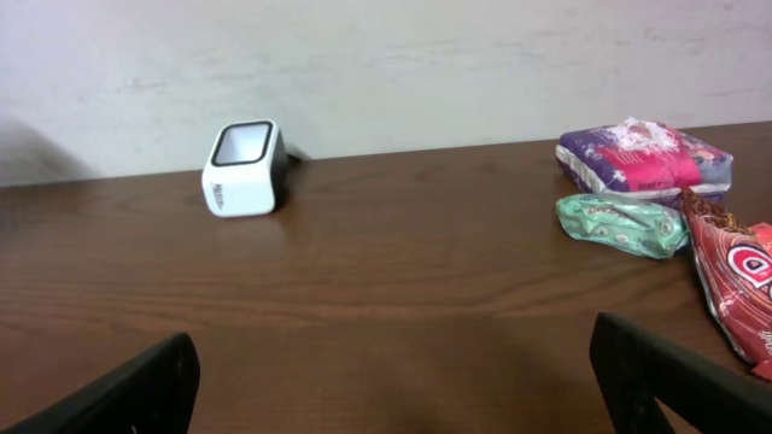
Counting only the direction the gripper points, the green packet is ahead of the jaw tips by 0.24 m.
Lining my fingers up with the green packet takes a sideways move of 0.22 m right.
